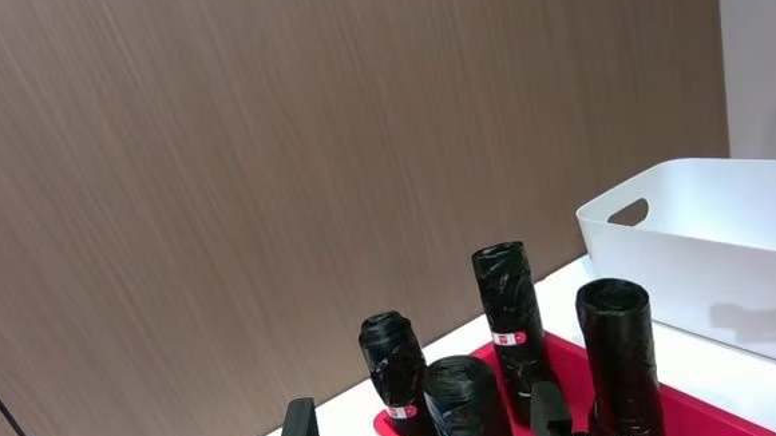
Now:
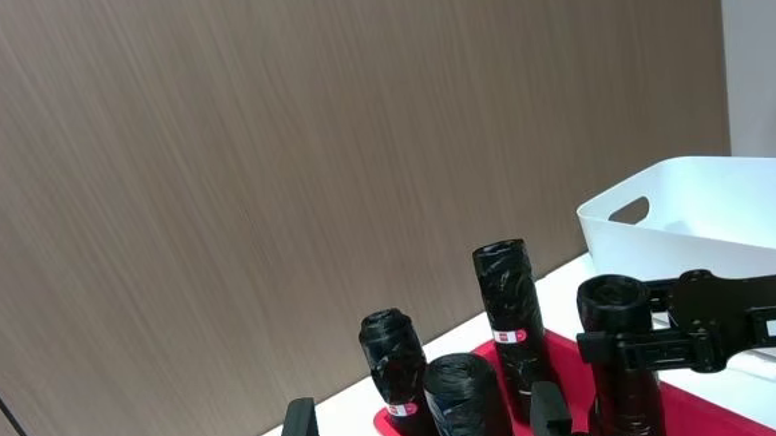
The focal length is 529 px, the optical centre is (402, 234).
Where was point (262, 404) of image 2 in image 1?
[263, 406]
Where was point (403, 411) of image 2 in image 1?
[402, 413]
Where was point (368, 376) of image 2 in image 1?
[368, 378]
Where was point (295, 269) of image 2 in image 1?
[294, 271]
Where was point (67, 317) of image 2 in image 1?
[68, 320]
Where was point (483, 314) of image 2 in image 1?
[483, 316]
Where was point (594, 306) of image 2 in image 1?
[593, 312]
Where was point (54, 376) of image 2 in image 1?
[54, 378]
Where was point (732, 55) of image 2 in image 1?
[731, 57]
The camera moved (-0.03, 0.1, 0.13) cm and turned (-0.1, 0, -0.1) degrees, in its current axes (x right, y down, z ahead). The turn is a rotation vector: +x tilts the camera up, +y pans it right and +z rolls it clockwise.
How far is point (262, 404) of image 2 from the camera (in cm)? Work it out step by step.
In image 1: (263, 406)
Lens distortion: small
Without the rotation = (263, 406) rotated by (0.1, 0, 0.1) degrees = (263, 405)
Parallax in x = 263 − 262 = 1 px, too small to triangulate
Depth by eye ≈ 56.8 cm
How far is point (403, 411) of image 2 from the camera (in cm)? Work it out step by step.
In image 1: (402, 413)
Lens distortion: small
Without the rotation = (402, 413) rotated by (0.1, 0, 0.1) degrees = (402, 412)
Parallax in x = 402 − 403 = -1 px, too small to triangulate
Depth by eye ≈ 39.8 cm
